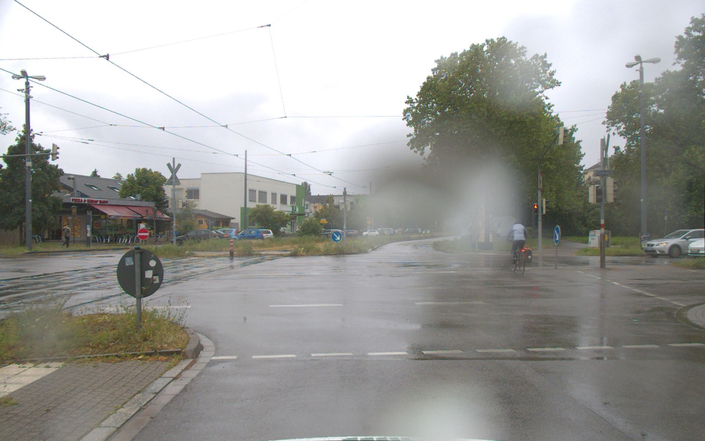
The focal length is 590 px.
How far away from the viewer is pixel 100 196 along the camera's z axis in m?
65.0

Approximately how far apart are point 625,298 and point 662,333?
432 centimetres

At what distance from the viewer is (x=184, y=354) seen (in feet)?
22.2

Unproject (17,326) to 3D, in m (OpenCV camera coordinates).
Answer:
(-4.47, 1.37, 7.76)

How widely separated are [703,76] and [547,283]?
26.1 metres

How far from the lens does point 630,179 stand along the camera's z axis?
4128 cm

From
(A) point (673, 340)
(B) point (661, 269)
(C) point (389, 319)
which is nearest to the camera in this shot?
(A) point (673, 340)

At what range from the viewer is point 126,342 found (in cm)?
726

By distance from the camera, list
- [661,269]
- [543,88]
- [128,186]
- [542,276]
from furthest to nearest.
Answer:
[128,186], [543,88], [661,269], [542,276]

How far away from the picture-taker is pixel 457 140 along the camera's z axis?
153 feet

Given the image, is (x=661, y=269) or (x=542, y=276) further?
(x=661, y=269)

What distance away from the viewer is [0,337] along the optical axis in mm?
7622

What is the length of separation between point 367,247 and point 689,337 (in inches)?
1227

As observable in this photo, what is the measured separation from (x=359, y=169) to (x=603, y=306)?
2127 cm

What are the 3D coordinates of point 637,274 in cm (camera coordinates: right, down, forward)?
(855, 169, 1814)

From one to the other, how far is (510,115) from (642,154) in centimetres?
1201

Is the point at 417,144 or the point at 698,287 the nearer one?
the point at 698,287

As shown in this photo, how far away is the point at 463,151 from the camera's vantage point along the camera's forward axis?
45.7 metres

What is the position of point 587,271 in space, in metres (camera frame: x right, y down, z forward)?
(7.48, 1.68, 19.36)

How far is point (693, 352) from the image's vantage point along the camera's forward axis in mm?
7395

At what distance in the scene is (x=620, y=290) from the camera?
14401mm

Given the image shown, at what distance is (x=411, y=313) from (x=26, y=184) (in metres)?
42.5
